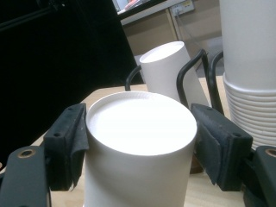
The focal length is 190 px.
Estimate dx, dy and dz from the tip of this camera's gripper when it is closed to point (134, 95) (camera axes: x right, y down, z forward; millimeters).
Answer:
(-1, -12, 2)

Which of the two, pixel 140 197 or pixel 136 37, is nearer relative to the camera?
pixel 140 197

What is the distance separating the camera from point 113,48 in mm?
1460

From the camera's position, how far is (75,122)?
0.08 m

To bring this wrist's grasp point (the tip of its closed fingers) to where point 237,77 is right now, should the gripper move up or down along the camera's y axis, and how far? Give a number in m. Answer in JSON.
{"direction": "up", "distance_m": 0.028}

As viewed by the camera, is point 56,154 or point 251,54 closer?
point 56,154

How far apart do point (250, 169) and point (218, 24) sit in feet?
5.52

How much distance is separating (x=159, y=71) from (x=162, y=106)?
108mm

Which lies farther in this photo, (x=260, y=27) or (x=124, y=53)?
(x=124, y=53)

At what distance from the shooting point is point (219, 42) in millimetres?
1627

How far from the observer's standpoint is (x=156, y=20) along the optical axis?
172.3 cm

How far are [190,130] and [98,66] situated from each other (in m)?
1.51

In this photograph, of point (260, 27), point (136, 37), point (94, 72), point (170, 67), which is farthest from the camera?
point (136, 37)

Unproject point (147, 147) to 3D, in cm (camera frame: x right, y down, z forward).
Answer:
(0.4, 1.7, 7.6)

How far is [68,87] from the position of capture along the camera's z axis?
1534 mm

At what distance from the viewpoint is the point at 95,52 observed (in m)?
1.44

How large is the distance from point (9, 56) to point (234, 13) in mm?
1493

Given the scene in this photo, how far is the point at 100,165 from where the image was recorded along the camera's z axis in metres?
0.08

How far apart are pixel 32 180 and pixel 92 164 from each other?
0.03 m

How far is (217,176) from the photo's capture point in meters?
0.08

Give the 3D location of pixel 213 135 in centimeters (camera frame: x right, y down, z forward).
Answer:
(3.2, 1.4, 8.2)

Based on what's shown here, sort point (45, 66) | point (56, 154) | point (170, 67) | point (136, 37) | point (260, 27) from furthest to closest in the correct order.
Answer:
point (136, 37), point (45, 66), point (170, 67), point (260, 27), point (56, 154)

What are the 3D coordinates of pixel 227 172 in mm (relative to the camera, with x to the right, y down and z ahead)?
(34, 26, 75)

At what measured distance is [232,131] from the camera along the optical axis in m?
0.07

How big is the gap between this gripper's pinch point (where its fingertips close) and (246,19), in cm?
9.9

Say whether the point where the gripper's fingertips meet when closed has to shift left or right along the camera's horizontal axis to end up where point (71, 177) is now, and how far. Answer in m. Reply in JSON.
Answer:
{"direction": "left", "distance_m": 0.024}

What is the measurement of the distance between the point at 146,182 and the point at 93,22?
146.7 cm
